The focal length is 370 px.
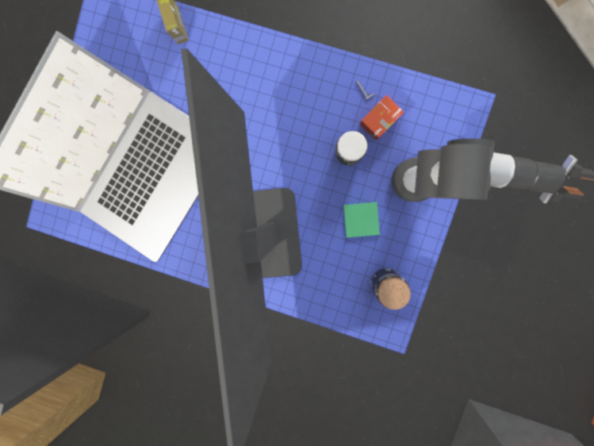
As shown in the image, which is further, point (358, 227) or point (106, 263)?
point (106, 263)

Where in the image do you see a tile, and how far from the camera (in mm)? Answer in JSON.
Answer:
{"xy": [362, 219], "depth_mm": 906}

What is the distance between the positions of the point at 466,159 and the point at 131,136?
0.772 metres

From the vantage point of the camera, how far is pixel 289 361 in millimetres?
1895

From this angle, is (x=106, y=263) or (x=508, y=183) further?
(x=106, y=263)

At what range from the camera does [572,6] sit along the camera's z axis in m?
1.690

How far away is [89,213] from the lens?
0.952 meters

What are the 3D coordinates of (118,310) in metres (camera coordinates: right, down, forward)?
(-0.877, 0.432, 1.822)

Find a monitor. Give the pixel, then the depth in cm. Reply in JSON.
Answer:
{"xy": [237, 245], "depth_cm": 62.1}

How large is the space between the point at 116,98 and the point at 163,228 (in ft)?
1.073

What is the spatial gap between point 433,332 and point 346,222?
1204 millimetres

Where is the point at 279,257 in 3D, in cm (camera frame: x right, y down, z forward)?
(-4.3, 8.6, 92.6)

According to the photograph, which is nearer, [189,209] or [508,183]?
[508,183]

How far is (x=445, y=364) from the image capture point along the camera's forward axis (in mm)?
1840

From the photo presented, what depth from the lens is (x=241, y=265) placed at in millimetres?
635

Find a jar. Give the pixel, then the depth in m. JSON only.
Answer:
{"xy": [350, 148], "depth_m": 0.811}

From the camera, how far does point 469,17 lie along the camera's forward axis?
1735 millimetres

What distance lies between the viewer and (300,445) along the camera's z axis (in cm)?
191.8

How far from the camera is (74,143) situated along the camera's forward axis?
2.841ft

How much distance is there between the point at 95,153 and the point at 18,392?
780mm
